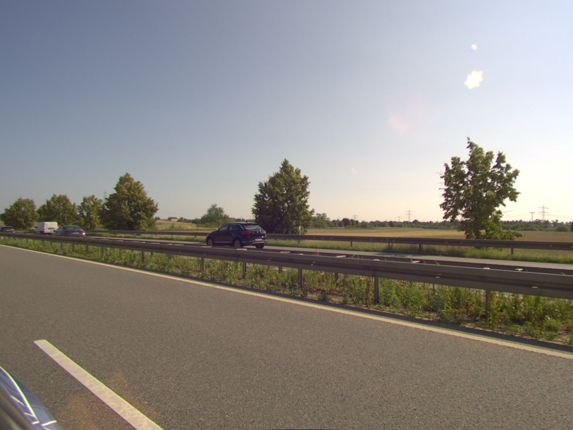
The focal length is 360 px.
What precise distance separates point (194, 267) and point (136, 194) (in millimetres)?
39719

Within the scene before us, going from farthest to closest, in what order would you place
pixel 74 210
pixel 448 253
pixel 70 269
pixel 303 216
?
pixel 74 210 → pixel 303 216 → pixel 448 253 → pixel 70 269

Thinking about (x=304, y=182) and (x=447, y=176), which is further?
(x=304, y=182)

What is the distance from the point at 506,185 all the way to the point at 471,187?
2033 mm

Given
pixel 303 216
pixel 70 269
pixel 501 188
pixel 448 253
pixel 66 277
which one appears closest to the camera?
pixel 66 277

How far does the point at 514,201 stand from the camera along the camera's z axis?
59.6 feet

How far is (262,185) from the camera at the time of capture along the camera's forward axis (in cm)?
3006

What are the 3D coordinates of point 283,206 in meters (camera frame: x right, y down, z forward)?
(-0.18, -0.66, 28.25)

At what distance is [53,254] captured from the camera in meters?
18.8

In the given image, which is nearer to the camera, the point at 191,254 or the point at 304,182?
the point at 191,254

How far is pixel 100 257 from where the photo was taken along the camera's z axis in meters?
16.7

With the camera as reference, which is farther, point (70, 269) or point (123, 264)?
point (123, 264)

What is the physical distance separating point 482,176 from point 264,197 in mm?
16599

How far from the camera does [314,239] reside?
2162 centimetres

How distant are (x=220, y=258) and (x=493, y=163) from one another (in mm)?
17167

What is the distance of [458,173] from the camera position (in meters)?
18.6

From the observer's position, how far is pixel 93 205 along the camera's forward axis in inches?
2388

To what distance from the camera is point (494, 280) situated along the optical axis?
5.13m

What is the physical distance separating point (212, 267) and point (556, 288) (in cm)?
948

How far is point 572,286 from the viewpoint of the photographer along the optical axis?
4495 mm

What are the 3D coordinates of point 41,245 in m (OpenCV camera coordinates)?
(-15.19, 1.87, 22.98)

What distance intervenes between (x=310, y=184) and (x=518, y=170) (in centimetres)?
1579

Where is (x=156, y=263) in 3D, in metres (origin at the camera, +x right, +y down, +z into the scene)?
(-4.82, 1.76, 13.53)
